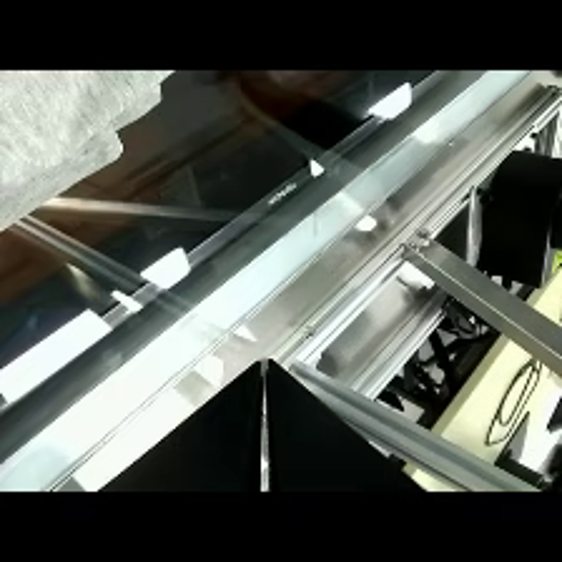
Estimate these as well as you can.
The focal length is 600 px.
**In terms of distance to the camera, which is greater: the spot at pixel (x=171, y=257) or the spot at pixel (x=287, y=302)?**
The spot at pixel (x=287, y=302)

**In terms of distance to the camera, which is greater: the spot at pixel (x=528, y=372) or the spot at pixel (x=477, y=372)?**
The spot at pixel (x=528, y=372)

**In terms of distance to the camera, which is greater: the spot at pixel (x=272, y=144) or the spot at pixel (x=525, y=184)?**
The spot at pixel (x=525, y=184)

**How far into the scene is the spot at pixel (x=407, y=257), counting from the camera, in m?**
Around 0.544 m

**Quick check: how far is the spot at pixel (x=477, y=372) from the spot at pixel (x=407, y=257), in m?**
Around 0.339 m

